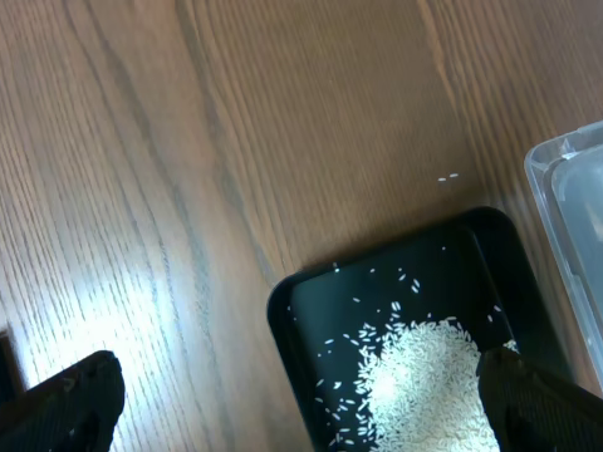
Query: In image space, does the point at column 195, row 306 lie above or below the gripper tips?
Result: Above
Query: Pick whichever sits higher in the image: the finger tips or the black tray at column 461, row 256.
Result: The black tray at column 461, row 256
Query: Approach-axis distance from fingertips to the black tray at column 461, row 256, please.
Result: About 0.21 m
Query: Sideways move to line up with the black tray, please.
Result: Right by 0.13 m
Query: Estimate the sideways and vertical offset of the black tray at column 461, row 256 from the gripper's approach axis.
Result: Right by 0.13 m, down by 0.09 m
